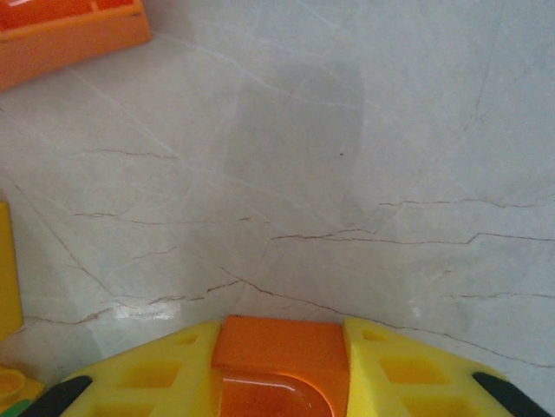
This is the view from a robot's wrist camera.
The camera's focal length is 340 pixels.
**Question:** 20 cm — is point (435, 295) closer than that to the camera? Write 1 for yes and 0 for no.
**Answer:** 1

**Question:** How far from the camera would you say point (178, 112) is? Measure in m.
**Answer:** approx. 0.081 m

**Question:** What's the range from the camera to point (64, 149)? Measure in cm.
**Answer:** approx. 8.5 cm

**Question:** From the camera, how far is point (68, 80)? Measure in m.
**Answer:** approx. 0.081 m

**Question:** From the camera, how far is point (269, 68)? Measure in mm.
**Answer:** approx. 77 mm

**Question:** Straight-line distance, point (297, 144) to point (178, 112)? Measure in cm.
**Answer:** approx. 2.9 cm

